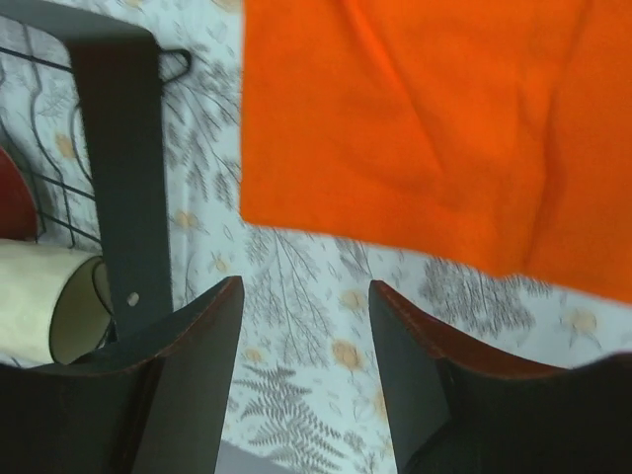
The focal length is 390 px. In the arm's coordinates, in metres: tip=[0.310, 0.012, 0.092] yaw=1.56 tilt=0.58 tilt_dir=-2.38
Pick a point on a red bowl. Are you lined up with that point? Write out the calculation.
Red bowl: at (18, 217)
Going straight down, the gripper lands at: (363, 218)
Gap right in the image ~ -0.281 m
Gap up in the image ~ -0.042 m
Image right, in the arm's axes = (cos(yaw), sin(yaw)) = (cos(1.56), sin(1.56)) = (0.011, 1.000)
Image up, in the arm's axes = (-sin(yaw), cos(yaw)) = (-1.000, 0.011)
Move = gap right * image right + gap up * image up = -0.281 * (0.011, 1.000) + (-0.042) * (-1.000, 0.011) = (0.039, -0.281) m
New position = tip + move = (0.310, 0.012) + (0.039, -0.281) = (0.349, -0.269) m
Length of the move = sqrt(0.039**2 + (-0.281)**2) = 0.284 m
Lined up (within 0.02 m)? 0.284 >= 0.02, so no
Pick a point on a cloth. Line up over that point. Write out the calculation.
Cloth: at (457, 130)
Going straight down, the gripper lands at: (363, 218)
Gap right in the image ~ 0.039 m
Gap up in the image ~ 0.049 m
Image right, in the arm's axes = (cos(yaw), sin(yaw)) = (cos(1.56), sin(1.56)) = (0.011, 1.000)
Image up, in the arm's axes = (-sin(yaw), cos(yaw)) = (-1.000, 0.011)
Move = gap right * image right + gap up * image up = 0.039 * (0.011, 1.000) + 0.049 * (-1.000, 0.011) = (-0.049, 0.040) m
New position = tip + move = (0.310, 0.012) + (-0.049, 0.040) = (0.261, 0.052) m
Length of the move = sqrt((-0.049)**2 + 0.040**2) = 0.063 m
Lined up before moving (within 0.02 m)? 0.063 >= 0.02, so no
